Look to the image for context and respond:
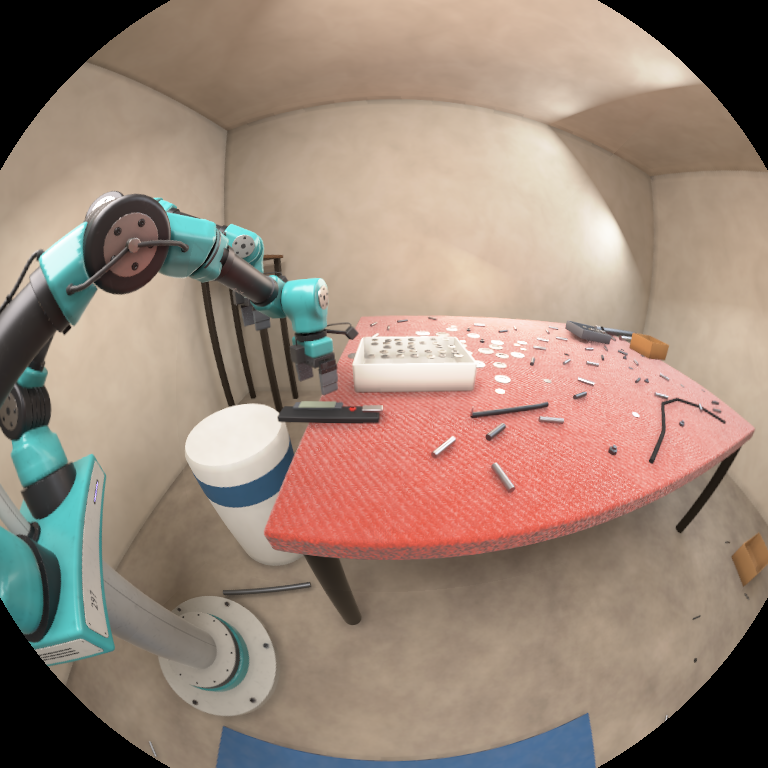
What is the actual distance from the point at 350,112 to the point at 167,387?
2.497 metres

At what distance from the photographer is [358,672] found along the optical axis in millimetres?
513

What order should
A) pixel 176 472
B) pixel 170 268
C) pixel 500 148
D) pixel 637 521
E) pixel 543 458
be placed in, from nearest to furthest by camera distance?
pixel 170 268
pixel 543 458
pixel 637 521
pixel 176 472
pixel 500 148

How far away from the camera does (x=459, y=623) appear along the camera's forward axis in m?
0.677

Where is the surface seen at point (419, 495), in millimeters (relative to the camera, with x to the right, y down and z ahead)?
(61, 192, 427)

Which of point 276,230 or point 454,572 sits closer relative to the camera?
point 454,572

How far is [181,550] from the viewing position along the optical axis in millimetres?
868

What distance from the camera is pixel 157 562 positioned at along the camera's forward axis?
2.487 feet

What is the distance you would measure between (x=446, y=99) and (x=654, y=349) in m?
2.414

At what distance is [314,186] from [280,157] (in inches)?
17.85

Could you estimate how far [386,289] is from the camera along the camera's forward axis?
6.643 feet

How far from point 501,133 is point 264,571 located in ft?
10.900

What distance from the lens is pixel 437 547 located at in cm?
34.2

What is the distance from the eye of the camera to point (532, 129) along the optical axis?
1274mm

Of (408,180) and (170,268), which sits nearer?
(170,268)

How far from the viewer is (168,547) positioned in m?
0.859

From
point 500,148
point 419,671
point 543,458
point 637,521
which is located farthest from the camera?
point 500,148

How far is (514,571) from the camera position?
84.5 centimetres

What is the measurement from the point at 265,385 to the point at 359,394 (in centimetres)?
199.1

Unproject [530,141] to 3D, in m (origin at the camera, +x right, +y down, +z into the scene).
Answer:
(1.266, -2.095, 1.340)

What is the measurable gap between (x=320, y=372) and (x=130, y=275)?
394 millimetres

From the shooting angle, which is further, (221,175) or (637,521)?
(221,175)

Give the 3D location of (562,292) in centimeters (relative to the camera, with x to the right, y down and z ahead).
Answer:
(163.7, -83.9, 194.5)
